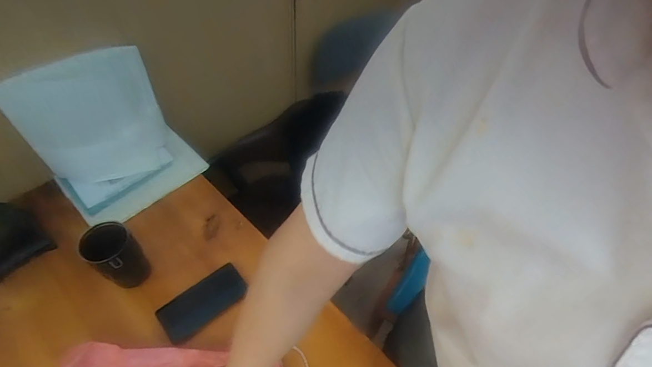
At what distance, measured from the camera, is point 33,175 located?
892 mm

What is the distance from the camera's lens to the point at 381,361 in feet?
2.159

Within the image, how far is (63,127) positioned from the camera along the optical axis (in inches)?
28.23

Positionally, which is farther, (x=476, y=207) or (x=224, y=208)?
(x=224, y=208)

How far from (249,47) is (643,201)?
3.441ft

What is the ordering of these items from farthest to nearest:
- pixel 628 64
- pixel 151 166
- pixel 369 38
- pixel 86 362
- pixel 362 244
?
pixel 369 38 > pixel 151 166 > pixel 86 362 > pixel 362 244 > pixel 628 64

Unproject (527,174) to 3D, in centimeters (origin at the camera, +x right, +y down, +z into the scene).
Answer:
(10.6, -0.5, 18.8)

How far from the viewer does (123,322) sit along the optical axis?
671 mm

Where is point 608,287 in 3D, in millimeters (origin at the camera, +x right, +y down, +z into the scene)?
(142, 52, 179)

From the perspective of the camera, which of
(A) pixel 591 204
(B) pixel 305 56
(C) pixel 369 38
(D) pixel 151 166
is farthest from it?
(C) pixel 369 38

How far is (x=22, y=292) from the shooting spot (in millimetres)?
689

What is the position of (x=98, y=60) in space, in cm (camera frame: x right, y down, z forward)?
(-43.0, -23.1, 66.9)

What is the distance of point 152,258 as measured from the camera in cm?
71.4

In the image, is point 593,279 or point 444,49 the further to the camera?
point 444,49

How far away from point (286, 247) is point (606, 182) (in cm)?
28.4

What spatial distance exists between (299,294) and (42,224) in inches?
27.14

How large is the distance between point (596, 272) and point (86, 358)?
0.691m

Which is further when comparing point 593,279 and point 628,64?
point 593,279

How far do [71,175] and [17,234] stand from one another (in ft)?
0.517

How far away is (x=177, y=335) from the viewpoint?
0.655 meters

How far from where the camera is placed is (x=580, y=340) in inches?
7.80

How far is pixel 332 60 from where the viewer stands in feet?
4.692

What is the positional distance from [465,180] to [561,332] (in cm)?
10.2
